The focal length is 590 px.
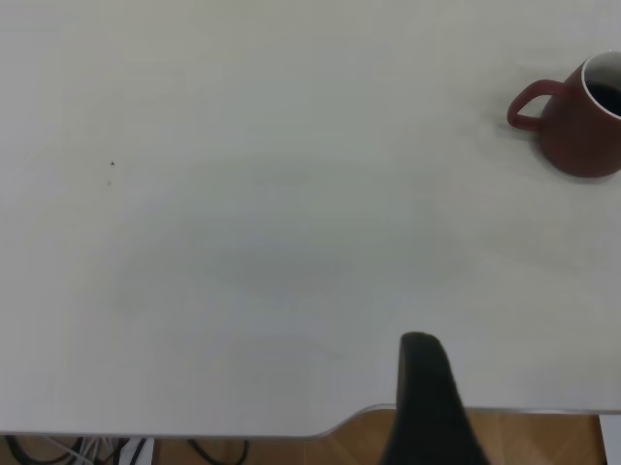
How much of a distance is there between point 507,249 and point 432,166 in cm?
10.4

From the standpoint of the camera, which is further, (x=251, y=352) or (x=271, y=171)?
(x=271, y=171)

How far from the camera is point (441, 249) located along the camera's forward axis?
52.4 cm

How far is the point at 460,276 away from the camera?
51.4 centimetres

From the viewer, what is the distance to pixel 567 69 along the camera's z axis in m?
0.629

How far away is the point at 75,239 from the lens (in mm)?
501

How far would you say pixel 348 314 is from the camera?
0.491 meters

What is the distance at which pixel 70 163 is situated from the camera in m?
0.532

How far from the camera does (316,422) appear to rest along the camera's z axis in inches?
17.80

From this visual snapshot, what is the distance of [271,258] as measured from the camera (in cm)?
50.7

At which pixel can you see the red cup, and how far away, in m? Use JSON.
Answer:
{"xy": [583, 126], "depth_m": 0.514}

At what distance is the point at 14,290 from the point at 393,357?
448mm

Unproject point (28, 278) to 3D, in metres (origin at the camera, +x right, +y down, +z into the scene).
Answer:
(-0.232, 0.031, 0.483)

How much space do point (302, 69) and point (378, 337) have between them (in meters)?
0.286

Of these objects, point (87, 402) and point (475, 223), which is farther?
point (475, 223)

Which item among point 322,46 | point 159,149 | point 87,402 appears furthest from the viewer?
point 322,46

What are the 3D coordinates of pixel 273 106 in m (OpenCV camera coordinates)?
(-0.043, -0.130, 0.578)

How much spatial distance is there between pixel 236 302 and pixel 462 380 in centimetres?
19.2
